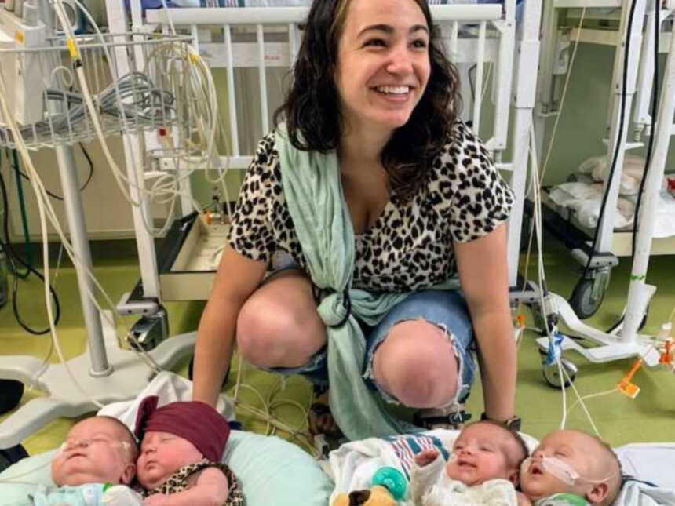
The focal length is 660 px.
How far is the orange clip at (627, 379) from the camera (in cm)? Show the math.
Edge pixels: (642, 360), (619, 391)
True span ≈ 8.6 cm
Span in the image = sqrt((642 - 619)^2 + (391 - 360)^2) = 39 px
Depth = focal length * true span / span in the image = 660 * 8.6 / 39 = 145.5 cm
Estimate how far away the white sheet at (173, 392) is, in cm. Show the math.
Edge pixels: (97, 414), (231, 400)
True span ≈ 28.6 cm
Span in the image = sqrt((231 - 97)^2 + (414 - 400)^2) = 135 px
Depth = focal length * true span / span in the image = 660 * 28.6 / 135 = 139.8 cm
